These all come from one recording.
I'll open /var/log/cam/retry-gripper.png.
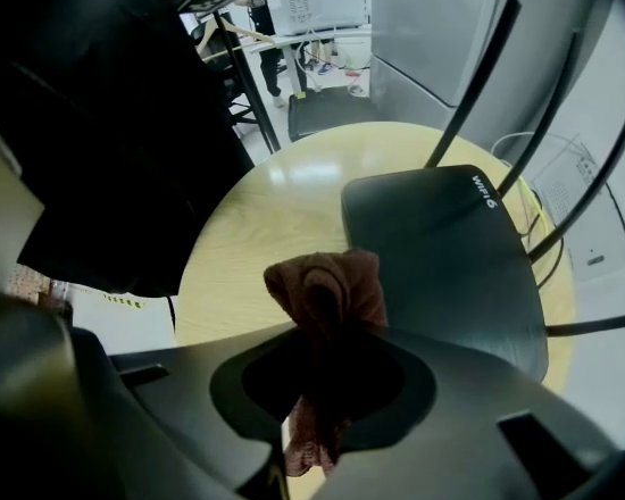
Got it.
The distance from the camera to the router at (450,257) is 114 mm.
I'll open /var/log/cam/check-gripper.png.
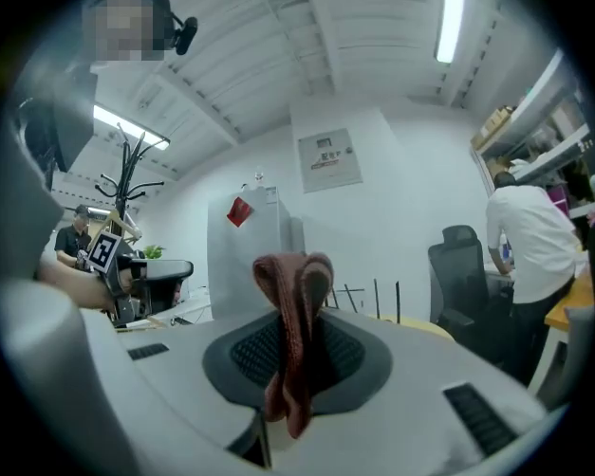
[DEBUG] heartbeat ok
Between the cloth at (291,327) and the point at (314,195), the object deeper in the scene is the point at (314,195).
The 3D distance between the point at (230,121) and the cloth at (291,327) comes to 2376 mm.
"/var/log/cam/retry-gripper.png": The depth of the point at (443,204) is 127 mm.
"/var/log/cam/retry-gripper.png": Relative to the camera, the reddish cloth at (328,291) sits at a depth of 92 mm.
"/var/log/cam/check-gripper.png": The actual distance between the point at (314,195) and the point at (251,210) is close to 521 mm.
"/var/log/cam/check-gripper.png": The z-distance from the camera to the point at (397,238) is 882 mm.
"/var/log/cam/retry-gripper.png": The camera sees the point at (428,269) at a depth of 115 mm.
